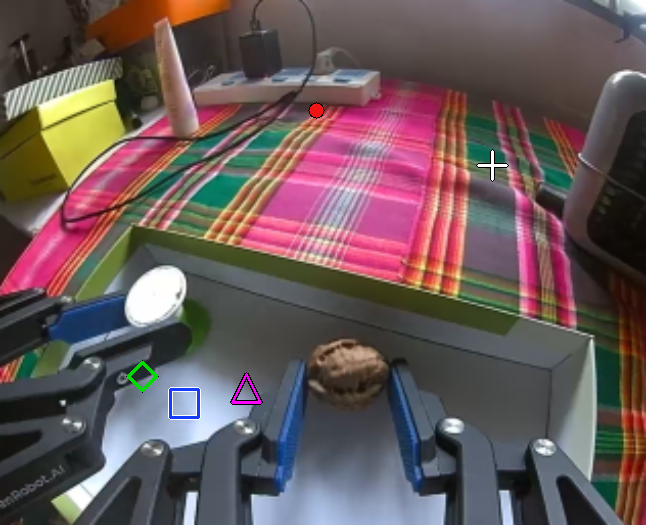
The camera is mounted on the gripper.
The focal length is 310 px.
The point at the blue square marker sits 12.3 centimetres from the camera.
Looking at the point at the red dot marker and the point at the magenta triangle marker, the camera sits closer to the point at the magenta triangle marker.
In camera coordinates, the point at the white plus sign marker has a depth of 22.7 centimetres.
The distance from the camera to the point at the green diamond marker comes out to 9.7 centimetres.
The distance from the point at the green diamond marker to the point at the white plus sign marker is 27.9 centimetres.
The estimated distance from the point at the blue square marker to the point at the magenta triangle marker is 3.3 centimetres.
